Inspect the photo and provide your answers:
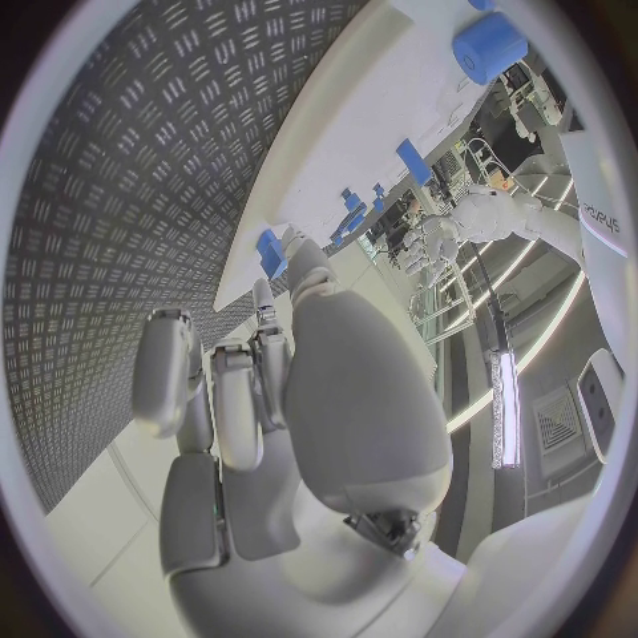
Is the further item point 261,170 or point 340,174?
point 340,174

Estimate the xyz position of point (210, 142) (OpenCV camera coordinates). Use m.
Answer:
(-0.039, -0.054, 0.049)

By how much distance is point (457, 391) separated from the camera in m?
2.042

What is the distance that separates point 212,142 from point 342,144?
0.207 feet

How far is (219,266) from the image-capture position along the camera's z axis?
12.5cm

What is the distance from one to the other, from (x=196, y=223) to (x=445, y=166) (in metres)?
0.967

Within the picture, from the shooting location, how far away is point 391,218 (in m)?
1.691

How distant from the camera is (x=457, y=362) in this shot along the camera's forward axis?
2.330 m

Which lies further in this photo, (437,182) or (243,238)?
(437,182)

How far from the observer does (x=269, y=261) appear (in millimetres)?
127

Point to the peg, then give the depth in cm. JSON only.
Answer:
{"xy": [273, 254], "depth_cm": 12.4}

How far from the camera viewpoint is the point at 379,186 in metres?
0.237

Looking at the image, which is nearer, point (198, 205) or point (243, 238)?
point (198, 205)

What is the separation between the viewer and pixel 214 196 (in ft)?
0.237

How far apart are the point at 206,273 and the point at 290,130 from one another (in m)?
0.095

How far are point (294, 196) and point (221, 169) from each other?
4.1cm

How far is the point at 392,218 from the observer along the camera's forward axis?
1690mm

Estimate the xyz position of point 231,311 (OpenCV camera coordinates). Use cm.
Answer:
(-11.0, -0.7, 22.8)
